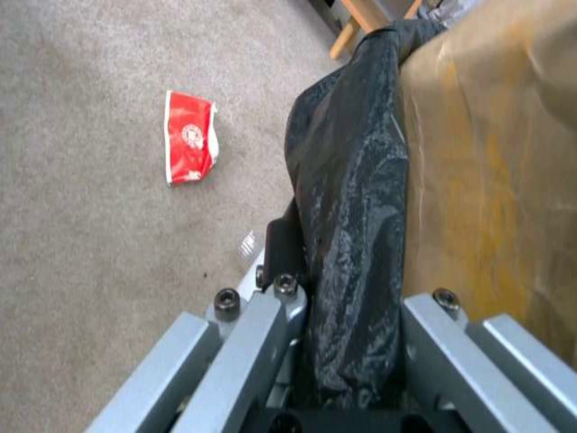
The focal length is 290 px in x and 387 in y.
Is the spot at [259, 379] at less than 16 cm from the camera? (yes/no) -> Yes
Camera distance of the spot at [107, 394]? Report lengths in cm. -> 35.8
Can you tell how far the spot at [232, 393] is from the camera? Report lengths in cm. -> 6.2
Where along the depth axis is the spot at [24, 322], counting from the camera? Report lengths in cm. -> 34.1
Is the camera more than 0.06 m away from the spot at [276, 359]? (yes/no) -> Yes
